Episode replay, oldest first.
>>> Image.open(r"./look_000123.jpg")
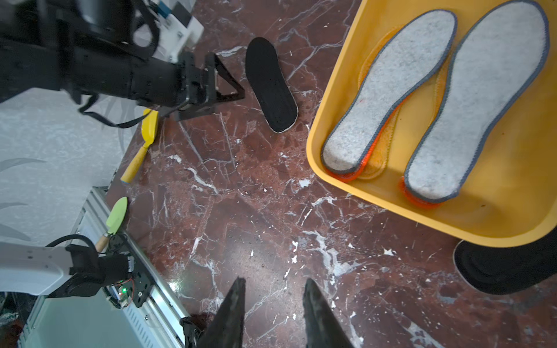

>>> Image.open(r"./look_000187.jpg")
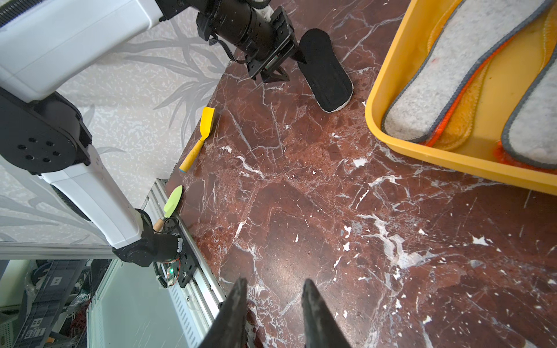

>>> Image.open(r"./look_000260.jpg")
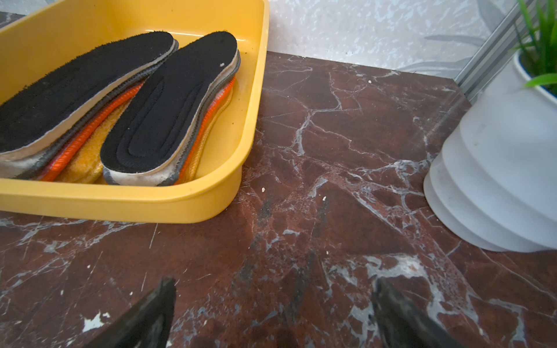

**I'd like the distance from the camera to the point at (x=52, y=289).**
roughly 13.6 centimetres

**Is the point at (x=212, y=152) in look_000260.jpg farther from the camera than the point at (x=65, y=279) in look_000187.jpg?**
no

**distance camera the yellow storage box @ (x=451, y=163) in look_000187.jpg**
roughly 19.6 centimetres

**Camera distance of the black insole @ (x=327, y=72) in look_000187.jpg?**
roughly 38.7 centimetres

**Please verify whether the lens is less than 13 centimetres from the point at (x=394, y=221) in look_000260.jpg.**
no

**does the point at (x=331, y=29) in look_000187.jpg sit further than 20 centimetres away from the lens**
yes

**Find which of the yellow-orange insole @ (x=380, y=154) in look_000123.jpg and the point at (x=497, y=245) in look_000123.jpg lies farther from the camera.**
the yellow-orange insole @ (x=380, y=154) in look_000123.jpg

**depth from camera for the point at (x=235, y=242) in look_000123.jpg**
roughly 38.9 centimetres

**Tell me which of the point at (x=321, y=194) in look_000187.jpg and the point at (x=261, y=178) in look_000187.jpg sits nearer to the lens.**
the point at (x=321, y=194) in look_000187.jpg

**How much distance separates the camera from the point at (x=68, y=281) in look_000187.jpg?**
roughly 171.6 centimetres

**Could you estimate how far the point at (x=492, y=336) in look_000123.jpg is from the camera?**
roughly 22.6 centimetres

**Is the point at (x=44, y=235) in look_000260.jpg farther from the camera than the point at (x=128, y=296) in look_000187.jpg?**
no

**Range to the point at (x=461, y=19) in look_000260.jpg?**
roughly 32.5 centimetres

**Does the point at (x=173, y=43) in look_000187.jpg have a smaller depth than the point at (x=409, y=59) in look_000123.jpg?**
no

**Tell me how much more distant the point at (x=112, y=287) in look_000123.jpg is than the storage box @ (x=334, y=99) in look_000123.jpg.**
roughly 21.0 centimetres

